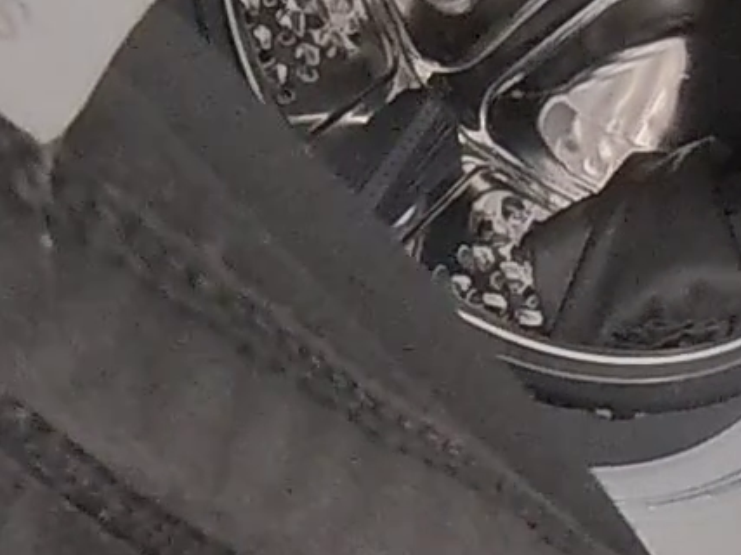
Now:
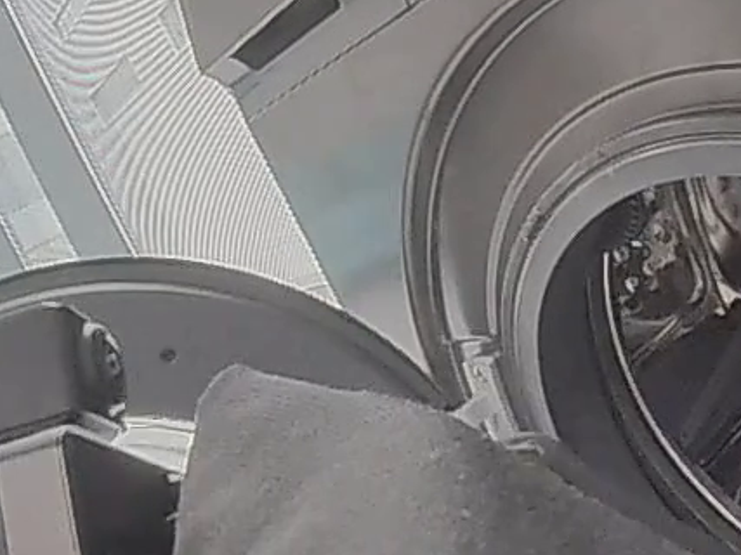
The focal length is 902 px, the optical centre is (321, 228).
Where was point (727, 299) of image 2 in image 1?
[422, 73]
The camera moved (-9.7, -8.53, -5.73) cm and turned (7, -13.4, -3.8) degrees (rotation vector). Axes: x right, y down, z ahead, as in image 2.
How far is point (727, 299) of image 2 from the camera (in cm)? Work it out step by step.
Same point in image 1: (422, 73)
Lens distortion: too large to triangulate
Depth ≈ 70.3 cm
